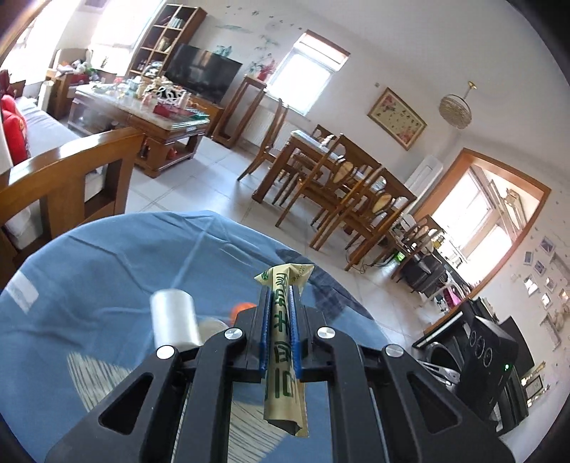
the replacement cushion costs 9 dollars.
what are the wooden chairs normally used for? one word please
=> sitting
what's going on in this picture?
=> a gripper is holding a thin yellowish packet above a blue cloth, with a bright, tilted view of a home with wooden furniture behind it.
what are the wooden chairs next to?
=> they're next to a wooden table.
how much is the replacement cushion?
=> it costs 9 dollars.
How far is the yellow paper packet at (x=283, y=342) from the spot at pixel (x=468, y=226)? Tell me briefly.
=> Close to 16.9 feet.
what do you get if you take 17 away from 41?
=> you get 24.
